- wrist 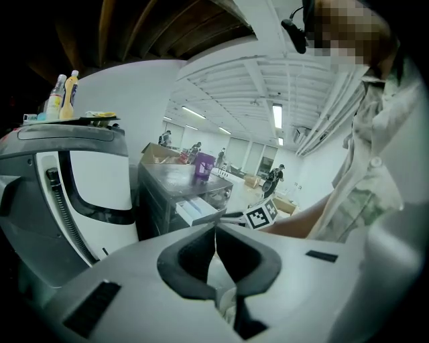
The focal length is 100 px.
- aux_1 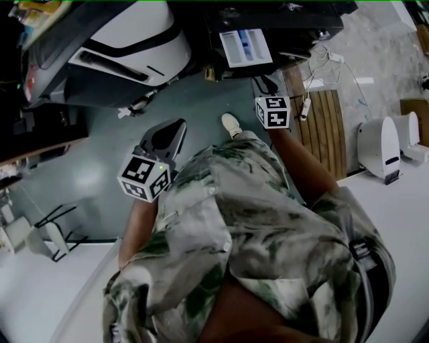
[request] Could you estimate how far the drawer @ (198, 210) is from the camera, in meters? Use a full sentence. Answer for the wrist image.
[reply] Looking through the camera, the drawer @ (198, 210) is about 0.46 m away.
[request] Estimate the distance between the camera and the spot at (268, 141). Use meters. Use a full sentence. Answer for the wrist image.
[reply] The camera sees the spot at (268, 141) at a depth of 4.59 m.
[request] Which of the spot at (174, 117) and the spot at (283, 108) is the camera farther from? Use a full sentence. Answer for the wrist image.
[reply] Checking the spot at (174, 117) against the spot at (283, 108), the farther from the camera turns out to be the spot at (174, 117).
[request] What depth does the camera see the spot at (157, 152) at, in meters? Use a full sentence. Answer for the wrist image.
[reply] Relative to the camera, the spot at (157, 152) sits at a depth of 1.23 m.
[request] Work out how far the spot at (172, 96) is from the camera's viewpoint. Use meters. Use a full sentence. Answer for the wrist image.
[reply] The distance between the lens and the spot at (172, 96) is 3.19 m.
